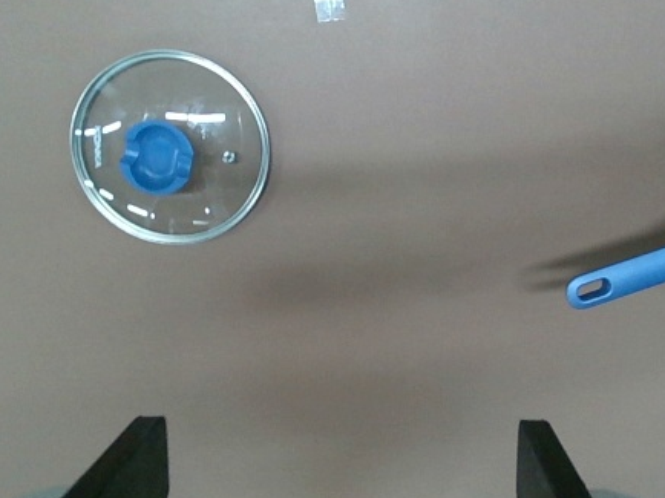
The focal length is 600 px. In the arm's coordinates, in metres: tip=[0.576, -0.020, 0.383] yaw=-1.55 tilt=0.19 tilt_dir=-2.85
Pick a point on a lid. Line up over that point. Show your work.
Lid: at (170, 169)
Where the gripper would land: (348, 161)
Error right in the picture ≈ -0.143 m
Error up in the picture ≈ 0.008 m
Picture right, in the arm's axes = (cos(yaw), sin(yaw)) = (cos(-1.55), sin(-1.55)) = (0.021, -1.000)
Picture up, in the arm's axes = (-sin(yaw), cos(yaw)) = (1.000, 0.021)
Move = error right × picture right + error up × picture up = -0.143 × (0.021, -1.000) + 0.008 × (1.000, 0.021) = (0.005, 0.143) m
New position = tip + move = (0.576, -0.020) + (0.005, 0.143) = (0.581, 0.123) m
Length of the move = √(0.005² + 0.143²) = 0.143 m
Lined up before moving (within 0.02 m)? 0.143 ≥ 0.02, so no
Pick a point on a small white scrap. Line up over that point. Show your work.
Small white scrap: at (328, 3)
Where the gripper would land: (348, 161)
Error right in the picture ≈ -0.012 m
Error up in the picture ≈ 0.135 m
Picture right, in the arm's axes = (cos(yaw), sin(yaw)) = (cos(-1.55), sin(-1.55)) = (0.021, -1.000)
Picture up, in the arm's axes = (-sin(yaw), cos(yaw)) = (1.000, 0.021)
Move = error right × picture right + error up × picture up = -0.012 × (0.021, -1.000) + 0.135 × (1.000, 0.021) = (0.135, 0.015) m
New position = tip + move = (0.576, -0.020) + (0.135, 0.015) = (0.711, -0.005) m
Length of the move = √(0.135² + 0.015²) = 0.136 m
Lined up before moving (within 0.02 m)? 0.136 ≥ 0.02, so no
